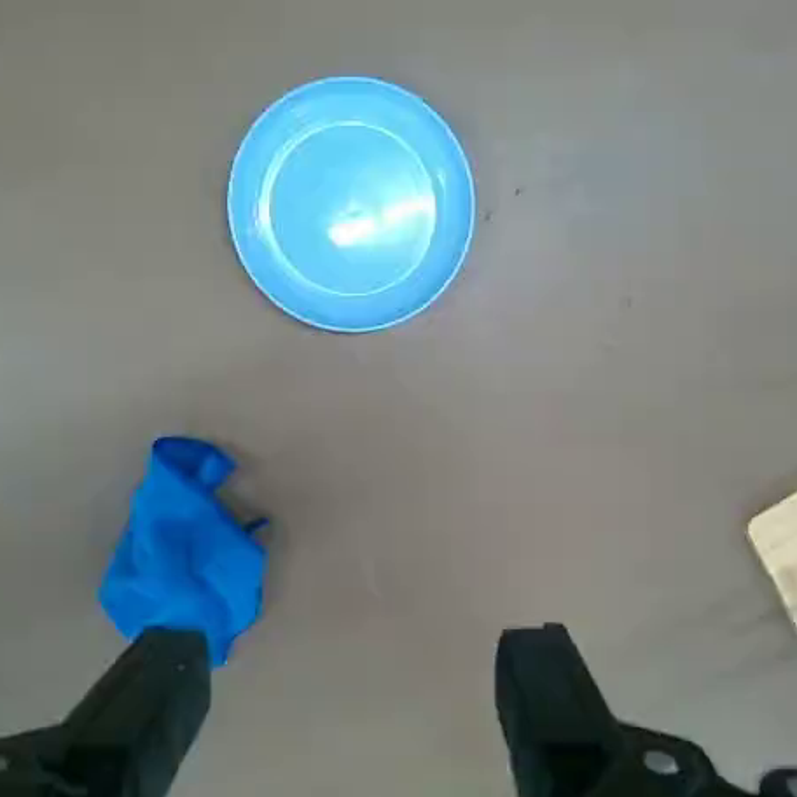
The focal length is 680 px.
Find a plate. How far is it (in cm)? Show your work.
Location: (352, 203)
Opposite edges: (351, 77), (351, 331)
Size in the image = 331 − 77 = 254 px
Real size ≈ 19.8 cm
Depth = focal length × real size / size in the image = 680 × 19.8 / 254 = 53.0 cm
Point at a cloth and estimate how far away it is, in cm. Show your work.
Location: (184, 556)
Opposite edges: (125, 525), (264, 572)
Size in the image = √((264 − 125)² + (572 − 525)²) = 147 px
Real size ≈ 12.4 cm
Depth = focal length × real size / size in the image = 680 × 12.4 / 147 = 57.4 cm
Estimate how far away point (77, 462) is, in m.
0.593
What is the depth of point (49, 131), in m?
0.539
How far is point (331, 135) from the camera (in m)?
0.546
